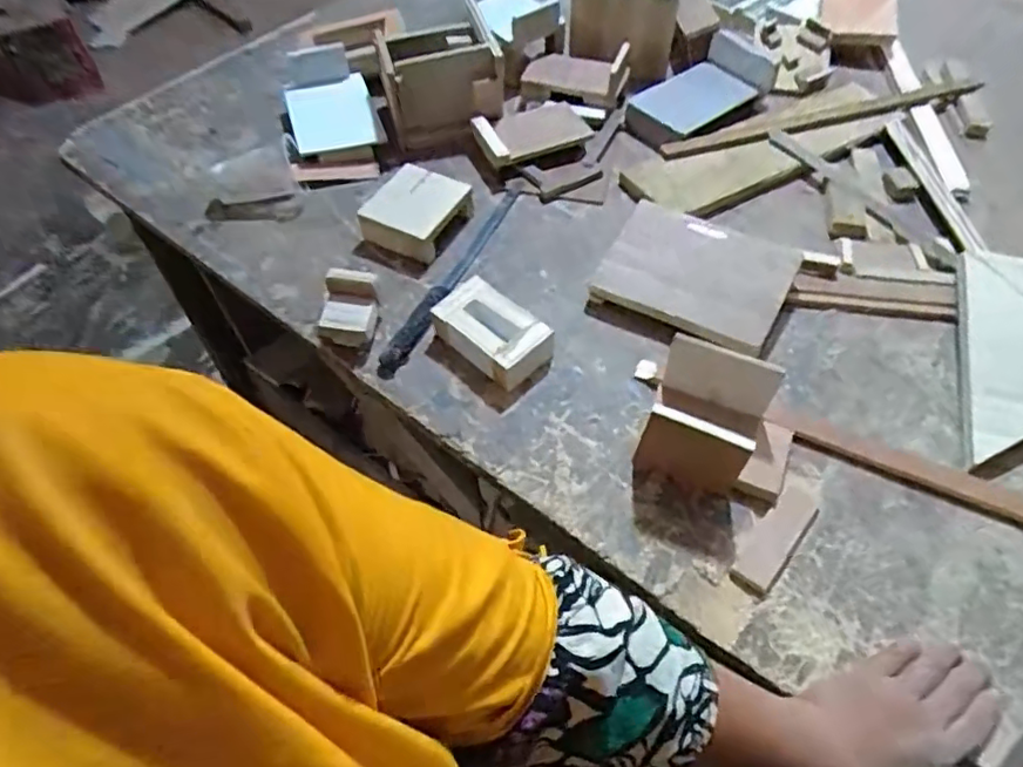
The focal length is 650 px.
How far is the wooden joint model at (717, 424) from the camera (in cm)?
55.5
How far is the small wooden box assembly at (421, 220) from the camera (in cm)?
73.8
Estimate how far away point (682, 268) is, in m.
0.65
